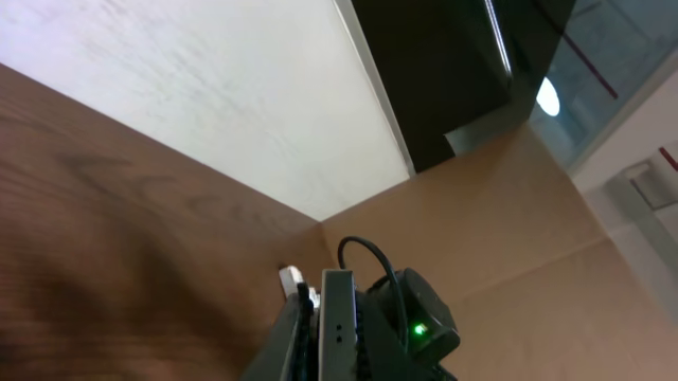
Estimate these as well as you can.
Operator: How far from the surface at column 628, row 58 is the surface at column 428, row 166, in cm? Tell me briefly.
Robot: Approximately 202.3 cm.
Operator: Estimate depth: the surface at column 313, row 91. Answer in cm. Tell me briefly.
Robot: Around 61.9 cm.
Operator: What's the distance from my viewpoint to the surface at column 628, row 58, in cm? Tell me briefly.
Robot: 218.0 cm from the camera.
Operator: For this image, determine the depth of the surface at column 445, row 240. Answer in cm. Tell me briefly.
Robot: Somewhere near 106.9 cm.
